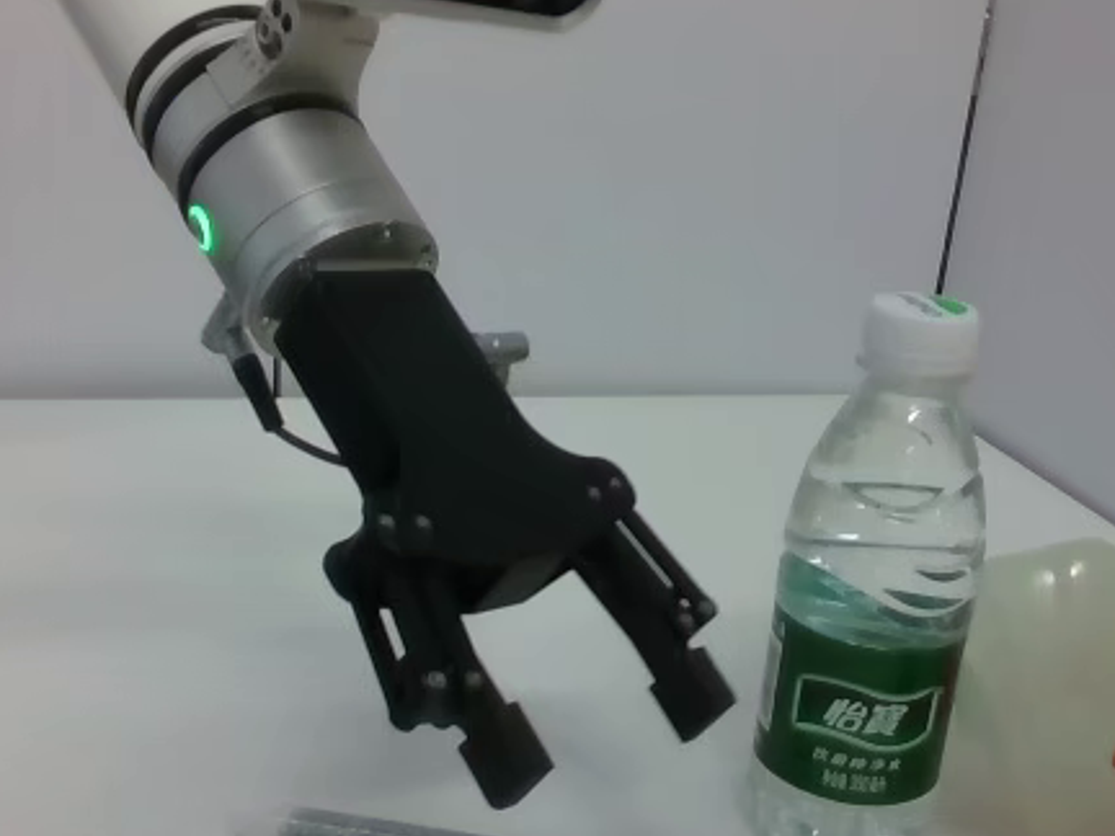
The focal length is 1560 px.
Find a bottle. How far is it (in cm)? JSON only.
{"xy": [883, 535], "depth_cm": 45.1}
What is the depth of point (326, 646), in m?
0.601
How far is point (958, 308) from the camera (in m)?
0.447
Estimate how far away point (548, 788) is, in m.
0.523
